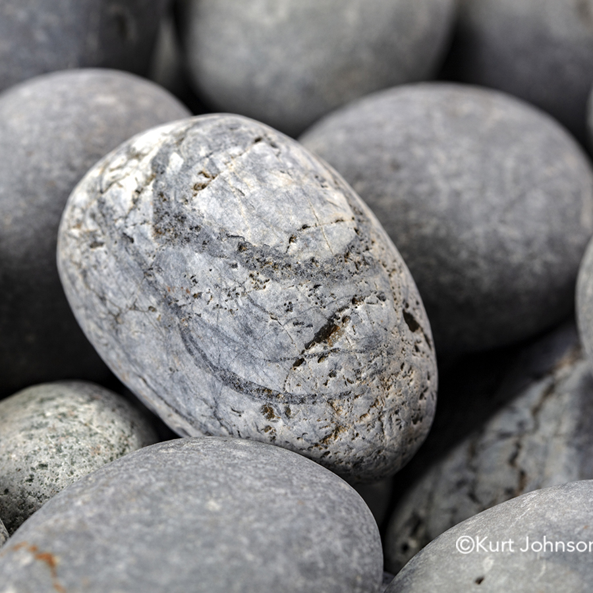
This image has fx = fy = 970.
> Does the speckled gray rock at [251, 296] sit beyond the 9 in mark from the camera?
nope
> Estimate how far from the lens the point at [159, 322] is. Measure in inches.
6.3
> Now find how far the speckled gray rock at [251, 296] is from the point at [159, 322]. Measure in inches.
0.7
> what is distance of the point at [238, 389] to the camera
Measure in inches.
6.2
